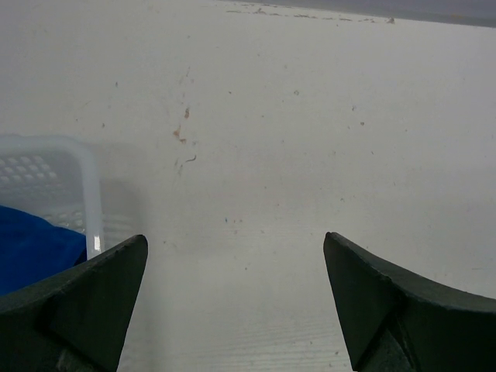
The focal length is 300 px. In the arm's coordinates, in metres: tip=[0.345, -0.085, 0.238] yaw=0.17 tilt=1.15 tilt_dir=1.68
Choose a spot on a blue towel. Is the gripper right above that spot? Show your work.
Blue towel: pixel (39, 249)
Going straight down, the gripper lands at: (217, 264)
Offset right in the image ≈ -0.170 m
Offset up in the image ≈ 0.008 m
Image right, in the arm's axes = (cos(yaw), sin(yaw)) = (cos(0.17), sin(0.17)) = (0.986, 0.169)
Image up, in the arm's axes = (-sin(yaw), cos(yaw)) = (-0.169, 0.986)
Move = offset right * image right + offset up * image up = -0.170 * (0.986, 0.169) + 0.008 * (-0.169, 0.986) = (-0.169, -0.021) m
Target = tip + move = (0.345, -0.085) + (-0.169, -0.021) = (0.176, -0.106) m
Distance to move = sqrt((-0.169)^2 + (-0.021)^2) = 0.170 m
Lined up (within 0.02 m)? 0.170 >= 0.02, so no
